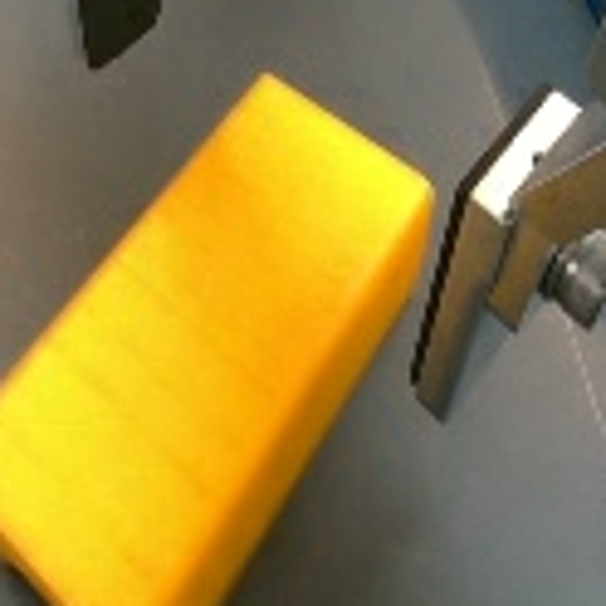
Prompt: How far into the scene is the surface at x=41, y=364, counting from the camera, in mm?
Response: roughly 144 mm

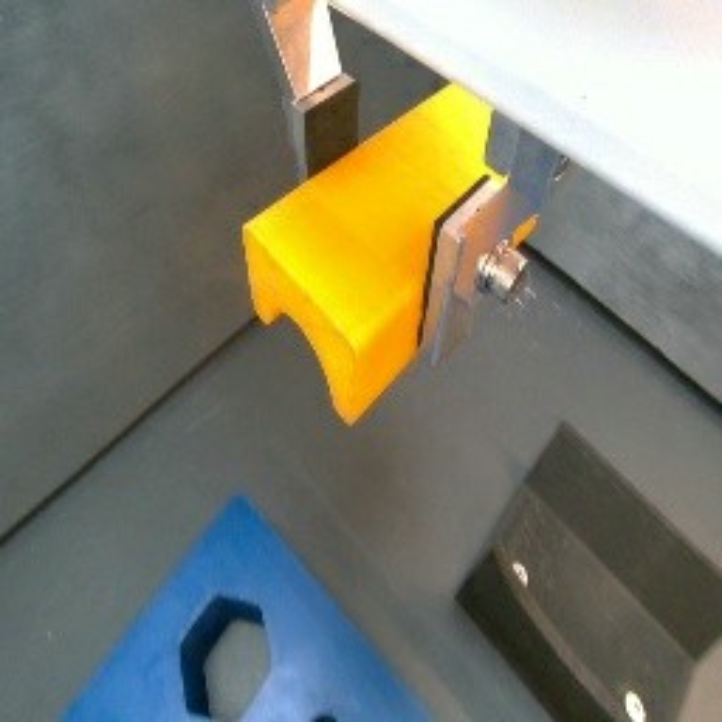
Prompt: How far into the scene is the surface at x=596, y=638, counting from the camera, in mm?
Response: roughly 257 mm

